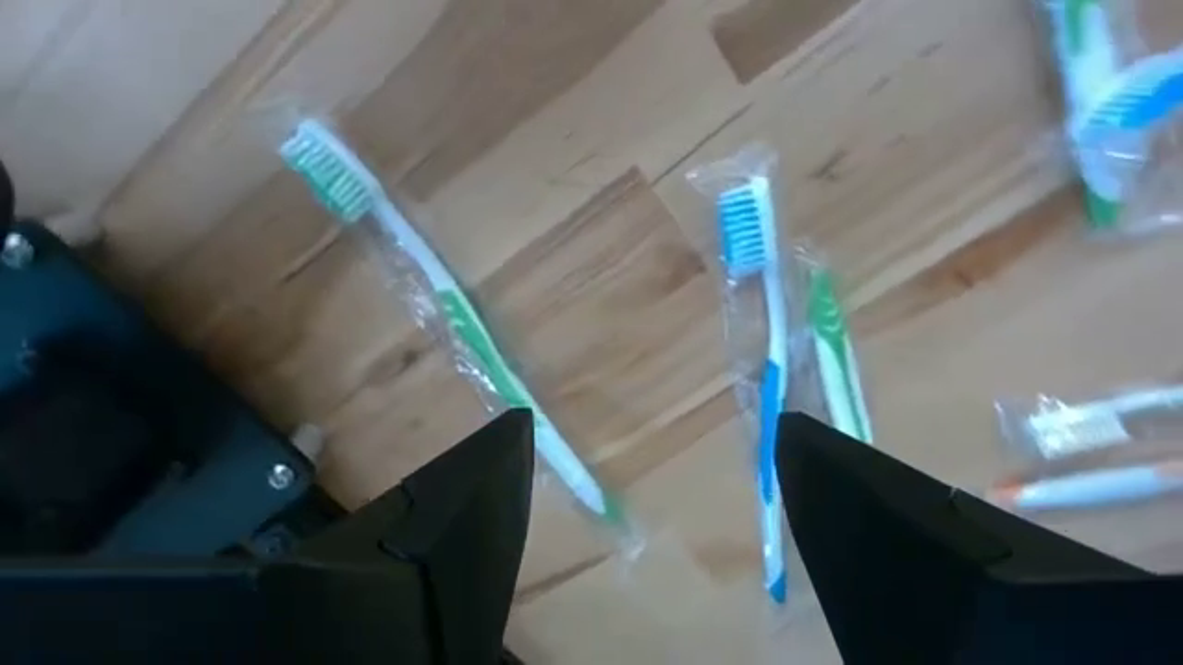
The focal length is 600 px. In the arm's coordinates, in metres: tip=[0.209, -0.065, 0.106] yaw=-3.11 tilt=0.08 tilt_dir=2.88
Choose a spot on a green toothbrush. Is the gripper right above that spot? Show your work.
Green toothbrush: pixel (477, 340)
Where the gripper would land: (602, 283)
Offset right in the image ≈ -0.045 m
Offset up in the image ≈ -0.021 m
Image right, in the arm's axes = (cos(yaw), sin(yaw)) = (cos(-3.11), sin(-3.11)) = (-1.000, -0.032)
Image up, in the arm's axes = (-sin(yaw), cos(yaw)) = (0.032, -1.000)
Move = offset right * image right + offset up * image up = -0.045 * (-1.000, -0.032) + (-0.021) * (0.032, -1.000) = (0.044, 0.022) m
New position = tip + move = (0.209, -0.065) + (0.044, 0.022) = (0.253, -0.043) m
Distance to move = sqrt(0.044^2 + 0.022^2) = 0.049 m
Lined up (within 0.02 m)? 0.049 >= 0.02, so no
